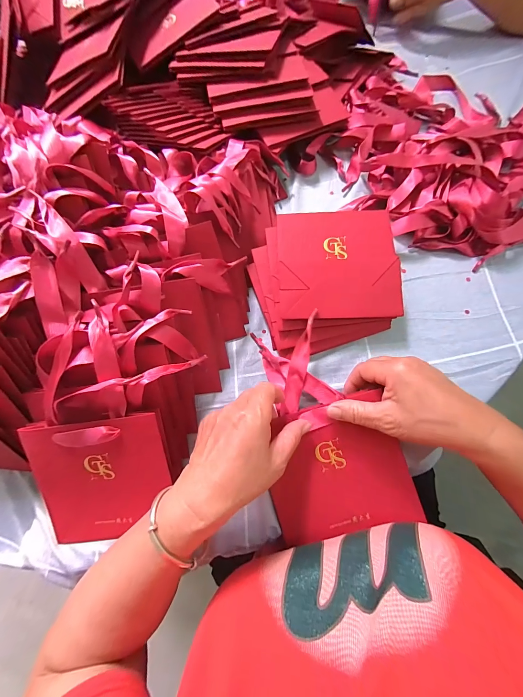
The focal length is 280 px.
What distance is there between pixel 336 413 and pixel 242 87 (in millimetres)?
458

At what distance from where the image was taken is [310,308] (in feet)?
1.027

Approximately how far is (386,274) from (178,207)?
252mm

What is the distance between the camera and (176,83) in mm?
397

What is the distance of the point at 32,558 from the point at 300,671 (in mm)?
296

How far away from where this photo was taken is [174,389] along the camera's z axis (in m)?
0.290

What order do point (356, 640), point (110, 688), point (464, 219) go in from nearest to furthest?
1. point (356, 640)
2. point (110, 688)
3. point (464, 219)

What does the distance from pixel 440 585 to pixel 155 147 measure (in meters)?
0.551

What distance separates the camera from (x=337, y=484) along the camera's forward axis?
0.928 ft

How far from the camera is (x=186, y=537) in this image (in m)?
0.204

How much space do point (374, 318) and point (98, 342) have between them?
287 mm

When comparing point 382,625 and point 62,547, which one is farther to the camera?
point 62,547

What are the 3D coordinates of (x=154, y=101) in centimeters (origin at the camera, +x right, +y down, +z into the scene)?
(-15.1, -34.7, 38.7)

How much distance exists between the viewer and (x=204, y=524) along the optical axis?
8.00 inches

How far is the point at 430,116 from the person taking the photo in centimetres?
43.6

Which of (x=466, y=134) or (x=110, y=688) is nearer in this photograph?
(x=110, y=688)

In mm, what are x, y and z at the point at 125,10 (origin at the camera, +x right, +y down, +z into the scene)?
(-188, -470, 382)

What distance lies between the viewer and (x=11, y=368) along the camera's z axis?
269 millimetres

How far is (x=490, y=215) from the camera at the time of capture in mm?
354

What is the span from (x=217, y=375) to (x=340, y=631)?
24.0cm

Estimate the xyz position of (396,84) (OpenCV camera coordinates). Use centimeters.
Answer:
(23.3, -45.7, 47.6)

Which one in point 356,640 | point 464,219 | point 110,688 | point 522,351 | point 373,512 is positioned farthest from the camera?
point 464,219

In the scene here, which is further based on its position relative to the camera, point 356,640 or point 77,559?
point 77,559
